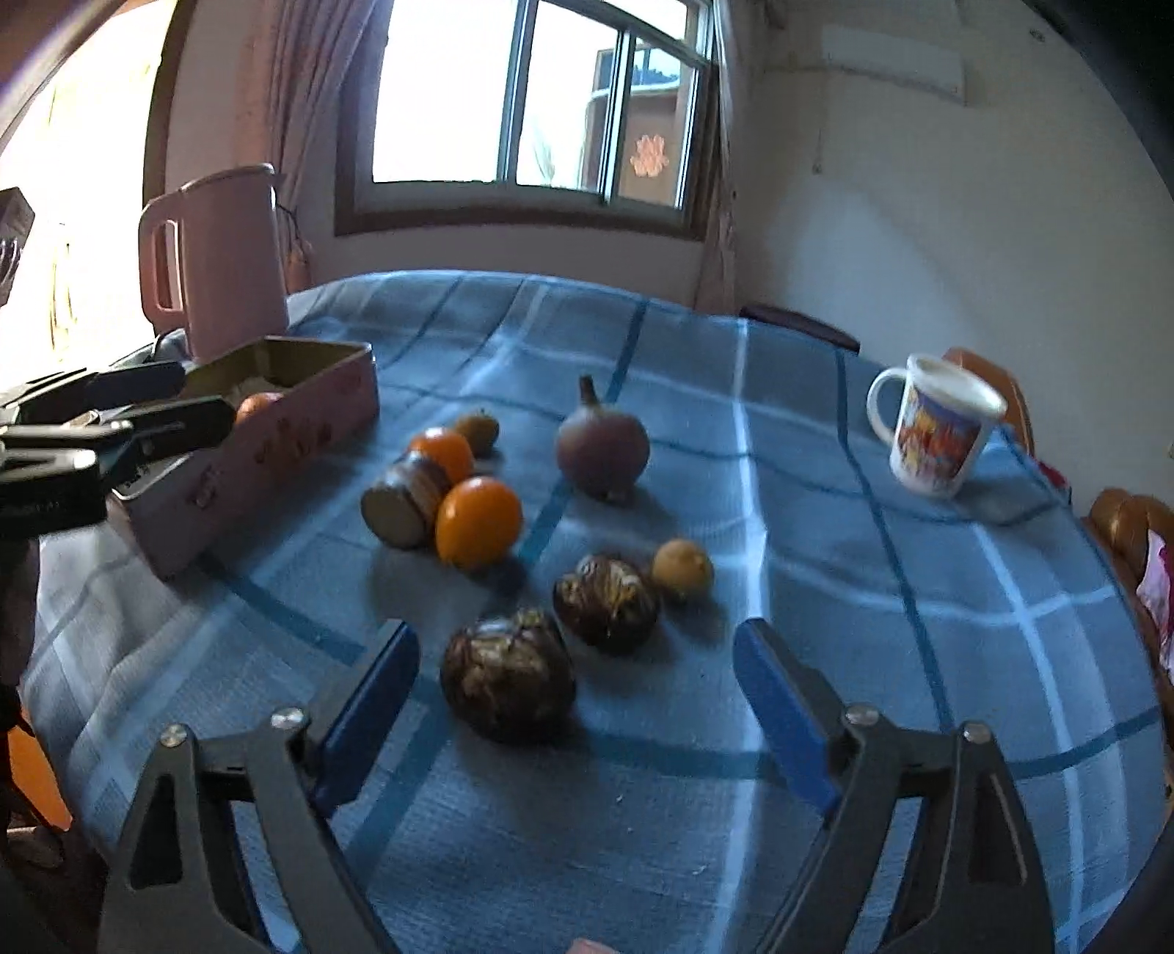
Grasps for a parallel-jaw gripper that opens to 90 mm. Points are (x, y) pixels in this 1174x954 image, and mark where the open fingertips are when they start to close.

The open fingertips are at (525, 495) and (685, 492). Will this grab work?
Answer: No

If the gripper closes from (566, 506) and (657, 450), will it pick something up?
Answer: Yes

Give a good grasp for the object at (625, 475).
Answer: [[566, 412], [638, 493]]

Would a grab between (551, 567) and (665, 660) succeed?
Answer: Yes

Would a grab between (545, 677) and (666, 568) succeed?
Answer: No

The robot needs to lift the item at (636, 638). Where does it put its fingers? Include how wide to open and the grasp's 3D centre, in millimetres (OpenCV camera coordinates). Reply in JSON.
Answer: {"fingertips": [[525, 591], [682, 627]], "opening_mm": 62, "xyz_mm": [12, 41, 167]}

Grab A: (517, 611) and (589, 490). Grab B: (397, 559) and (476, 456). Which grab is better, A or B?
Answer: B

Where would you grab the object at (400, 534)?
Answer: [[385, 563], [495, 462]]

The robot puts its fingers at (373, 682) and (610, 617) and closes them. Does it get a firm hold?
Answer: No

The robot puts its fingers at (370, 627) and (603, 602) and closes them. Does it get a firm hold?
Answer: No

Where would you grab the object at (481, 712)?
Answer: [[410, 687], [606, 685]]

